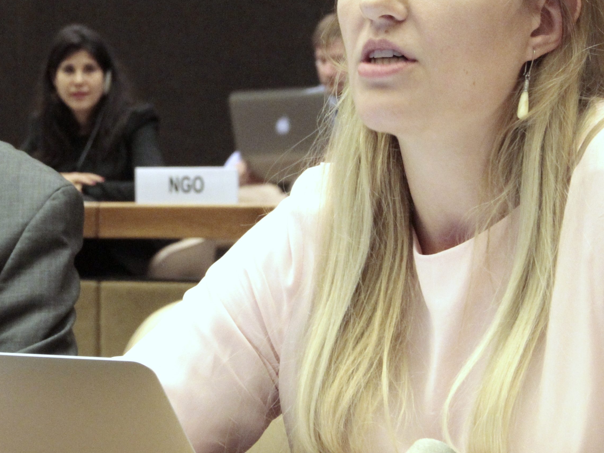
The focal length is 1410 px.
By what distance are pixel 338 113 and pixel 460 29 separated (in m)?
0.26

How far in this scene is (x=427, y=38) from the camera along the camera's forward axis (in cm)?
137

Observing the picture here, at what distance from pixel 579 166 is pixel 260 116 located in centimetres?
390

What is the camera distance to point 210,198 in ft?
14.6

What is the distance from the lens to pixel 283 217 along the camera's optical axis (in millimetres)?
1578

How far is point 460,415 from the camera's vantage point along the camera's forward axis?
4.53 ft

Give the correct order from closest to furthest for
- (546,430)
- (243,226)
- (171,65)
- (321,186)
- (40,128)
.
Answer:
1. (546,430)
2. (321,186)
3. (243,226)
4. (40,128)
5. (171,65)

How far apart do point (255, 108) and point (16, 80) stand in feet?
10.6

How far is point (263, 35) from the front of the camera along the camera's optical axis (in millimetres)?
7800

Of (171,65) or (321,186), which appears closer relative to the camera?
(321,186)

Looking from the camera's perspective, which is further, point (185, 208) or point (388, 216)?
point (185, 208)

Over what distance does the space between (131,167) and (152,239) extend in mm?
1701

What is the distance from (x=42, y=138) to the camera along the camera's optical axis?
20.7ft

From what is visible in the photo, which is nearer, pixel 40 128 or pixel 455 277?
pixel 455 277

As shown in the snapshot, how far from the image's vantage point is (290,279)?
1.54 metres

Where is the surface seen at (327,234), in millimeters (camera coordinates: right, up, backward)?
(27, -8, -1537)

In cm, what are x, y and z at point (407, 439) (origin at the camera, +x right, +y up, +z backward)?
(10, -21, -139)

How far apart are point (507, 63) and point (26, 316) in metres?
0.63

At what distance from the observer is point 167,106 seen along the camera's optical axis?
7953mm

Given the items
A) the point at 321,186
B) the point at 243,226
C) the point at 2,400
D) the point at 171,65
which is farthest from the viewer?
the point at 171,65

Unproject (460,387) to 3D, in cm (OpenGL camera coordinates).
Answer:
(15, -16, -138)

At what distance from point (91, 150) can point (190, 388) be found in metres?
4.76

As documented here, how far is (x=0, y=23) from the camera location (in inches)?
316
